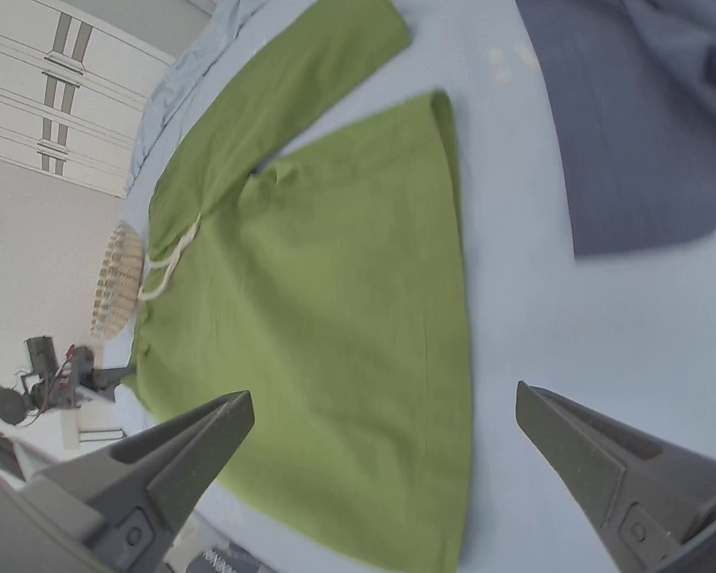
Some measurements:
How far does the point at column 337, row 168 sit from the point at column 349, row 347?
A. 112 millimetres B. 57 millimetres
A.
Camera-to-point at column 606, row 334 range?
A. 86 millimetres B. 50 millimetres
A.
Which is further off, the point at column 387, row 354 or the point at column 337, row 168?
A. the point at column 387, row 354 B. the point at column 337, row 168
B.
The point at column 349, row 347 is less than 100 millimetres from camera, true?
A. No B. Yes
A.
